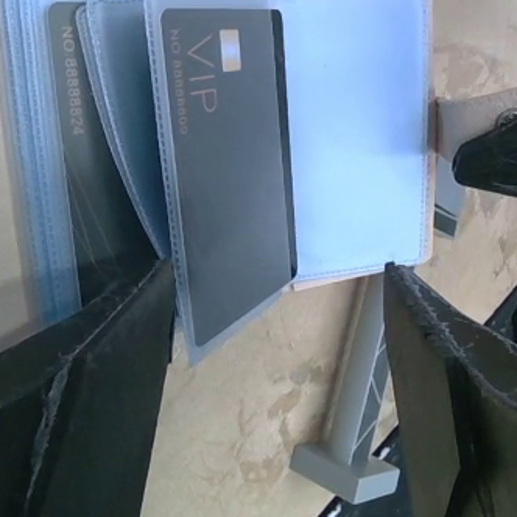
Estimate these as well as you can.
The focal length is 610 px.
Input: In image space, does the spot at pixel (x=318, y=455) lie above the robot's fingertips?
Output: no
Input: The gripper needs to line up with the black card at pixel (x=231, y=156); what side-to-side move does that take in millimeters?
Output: 12 to the left
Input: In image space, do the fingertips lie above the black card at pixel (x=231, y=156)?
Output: no
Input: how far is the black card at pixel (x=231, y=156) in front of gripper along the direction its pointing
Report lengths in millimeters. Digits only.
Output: 29
